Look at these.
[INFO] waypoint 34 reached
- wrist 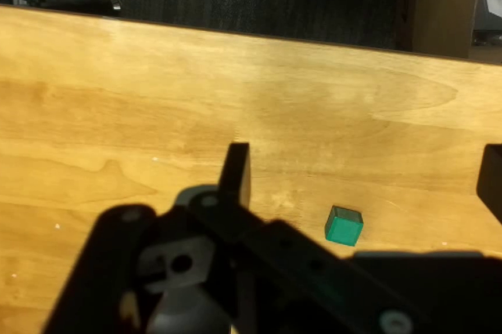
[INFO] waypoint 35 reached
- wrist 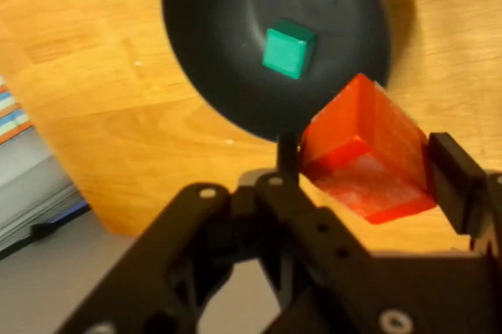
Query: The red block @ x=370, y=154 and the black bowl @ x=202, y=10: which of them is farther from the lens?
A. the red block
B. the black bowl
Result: B. the black bowl
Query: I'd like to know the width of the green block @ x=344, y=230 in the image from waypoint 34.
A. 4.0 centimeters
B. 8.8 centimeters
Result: A. 4.0 centimeters
